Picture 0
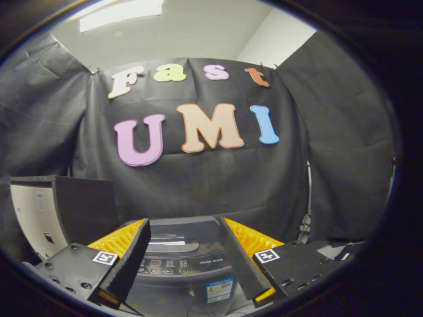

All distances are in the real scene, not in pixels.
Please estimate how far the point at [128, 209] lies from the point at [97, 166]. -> I get 0.34 meters.
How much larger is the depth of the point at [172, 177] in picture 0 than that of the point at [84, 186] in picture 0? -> 0.40 meters farther.
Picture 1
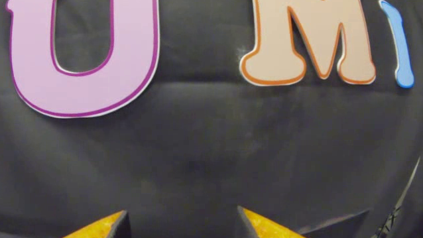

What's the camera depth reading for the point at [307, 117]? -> 0.34 meters or so.
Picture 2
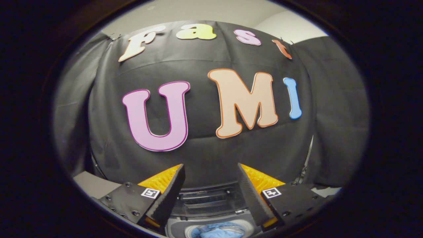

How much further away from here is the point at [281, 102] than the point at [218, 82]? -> Looks like 0.08 meters.
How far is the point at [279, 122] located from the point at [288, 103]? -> Somewhere around 0.15 meters.
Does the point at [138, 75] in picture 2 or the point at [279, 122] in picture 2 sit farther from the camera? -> The point at [279, 122] in picture 2 is further away.
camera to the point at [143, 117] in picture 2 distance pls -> Depth: 0.38 meters.
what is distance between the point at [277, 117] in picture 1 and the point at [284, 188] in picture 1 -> 0.15 meters or so.
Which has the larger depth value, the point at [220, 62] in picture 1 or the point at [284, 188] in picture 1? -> Looks like the point at [284, 188] in picture 1.
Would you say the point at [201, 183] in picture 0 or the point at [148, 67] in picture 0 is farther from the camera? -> Probably the point at [148, 67] in picture 0.
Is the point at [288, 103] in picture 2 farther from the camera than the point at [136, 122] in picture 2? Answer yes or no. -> Yes
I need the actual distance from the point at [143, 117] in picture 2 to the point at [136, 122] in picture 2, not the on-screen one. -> Around 0.04 meters.
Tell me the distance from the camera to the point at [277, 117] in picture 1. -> About 0.33 meters.
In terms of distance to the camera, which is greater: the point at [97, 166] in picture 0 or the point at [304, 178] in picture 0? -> The point at [304, 178] in picture 0, it's more distant.
